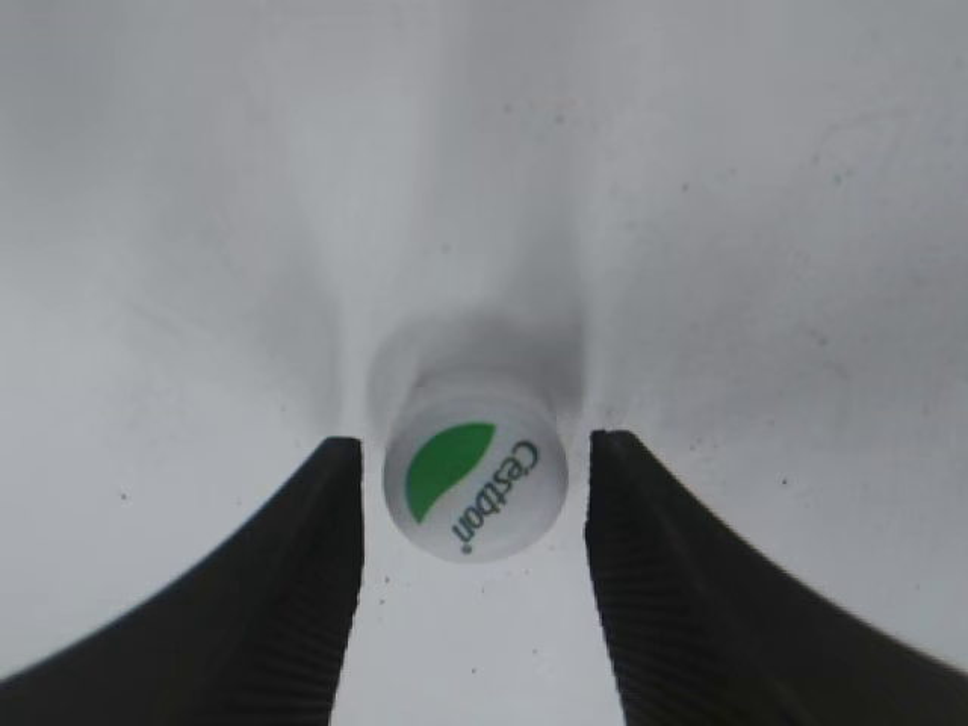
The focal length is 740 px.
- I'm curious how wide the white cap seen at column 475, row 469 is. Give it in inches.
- I'd say 1.1 inches.
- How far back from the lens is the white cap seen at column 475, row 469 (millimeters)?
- The camera is 115 millimeters from the white cap seen at column 475, row 469.
